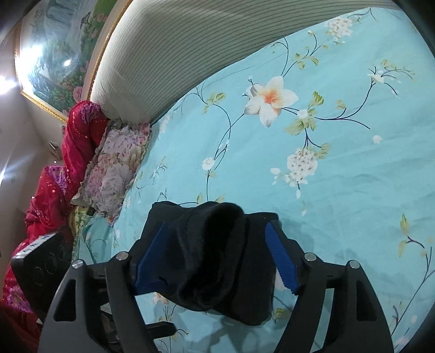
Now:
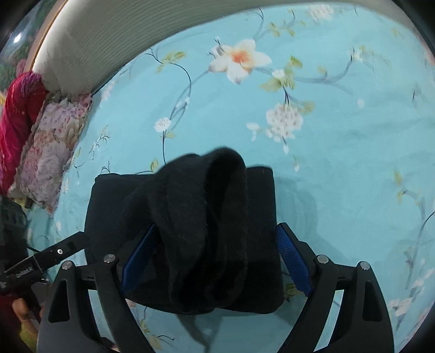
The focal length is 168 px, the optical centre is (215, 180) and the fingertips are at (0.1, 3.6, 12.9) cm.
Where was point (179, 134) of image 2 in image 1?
[219, 174]
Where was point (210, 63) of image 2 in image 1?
[246, 106]
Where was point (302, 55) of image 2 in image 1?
[324, 88]
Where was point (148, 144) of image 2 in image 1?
[196, 179]
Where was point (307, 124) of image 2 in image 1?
[320, 169]
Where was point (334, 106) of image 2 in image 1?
[348, 146]
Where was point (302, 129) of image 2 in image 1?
[315, 174]
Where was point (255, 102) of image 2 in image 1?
[280, 146]
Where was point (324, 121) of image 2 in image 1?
[337, 164]
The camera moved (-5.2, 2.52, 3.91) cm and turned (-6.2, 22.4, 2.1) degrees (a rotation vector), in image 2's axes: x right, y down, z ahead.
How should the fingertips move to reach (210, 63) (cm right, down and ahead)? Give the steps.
Match in image 1: (246, 106)
Lens distortion: too large to triangulate
Depth: about 23.2 cm
Right of the camera: about -0.9 cm
Down from the camera: about -19.5 cm
From the fingertips = (right, down, depth) - fingertips = (-0.9, -19.5, 23.2) - (0.1, 3.6, 12.9) = (-1.0, -23.1, 10.3) cm
Is that point where the fingertips would close? no
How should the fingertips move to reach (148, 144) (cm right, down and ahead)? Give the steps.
Match in image 1: (196, 179)
Lens distortion: too large to triangulate
Depth: about 23.9 cm
Right of the camera: about -10.3 cm
Down from the camera: about -5.6 cm
From the fingertips = (right, down, depth) - fingertips = (-10.3, -5.6, 23.9) - (0.1, 3.6, 12.9) = (-10.4, -9.2, 11.0) cm
Is that point where the fingertips would close? no
